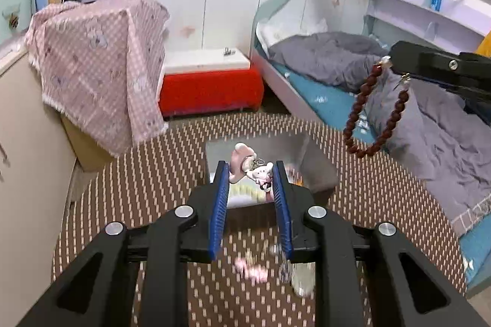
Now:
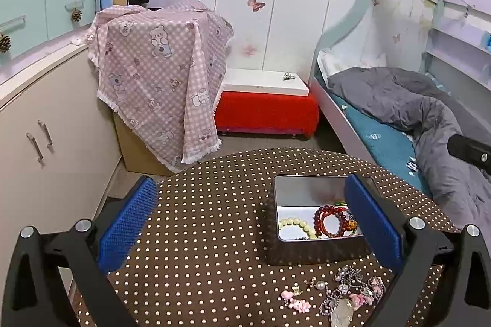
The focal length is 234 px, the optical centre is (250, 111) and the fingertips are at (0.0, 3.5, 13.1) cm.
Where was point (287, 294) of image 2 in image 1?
[241, 263]
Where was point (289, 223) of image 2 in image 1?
[236, 190]
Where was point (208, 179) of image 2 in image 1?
[148, 160]
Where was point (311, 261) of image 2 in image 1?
[261, 226]
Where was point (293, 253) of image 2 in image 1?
[241, 220]
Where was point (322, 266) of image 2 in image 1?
[273, 229]
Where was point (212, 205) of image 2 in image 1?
[155, 186]
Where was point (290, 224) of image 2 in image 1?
[237, 191]
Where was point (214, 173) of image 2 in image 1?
[153, 153]
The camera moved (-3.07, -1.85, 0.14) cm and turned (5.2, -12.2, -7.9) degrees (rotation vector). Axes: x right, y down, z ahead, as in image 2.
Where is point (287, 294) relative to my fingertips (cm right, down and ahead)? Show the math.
In image 1: (241, 263)
Lens distortion: too large to triangulate
Estimated depth ~ 19.0 cm
Right of the camera ~ 4.0 cm
Down from the camera ~ 19.7 cm
Offset = (right, down, depth) - fingertips = (4.0, 19.7, 19.0) - (0.0, 3.5, 13.1) = (4.0, 16.2, 5.9) cm
Is that point where the fingertips would close? no
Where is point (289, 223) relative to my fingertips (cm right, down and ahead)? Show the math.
In image 1: (236, 190)
Lens distortion: too large to triangulate
Estimated depth ~ 27.8 cm
Right of the camera ~ 5.2 cm
Down from the camera ~ 14.7 cm
Offset = (right, down, depth) - fingertips = (5.2, 14.7, 27.8) - (0.0, 3.5, 13.1) = (5.2, 11.2, 14.7) cm
Is that point where the fingertips would close? no
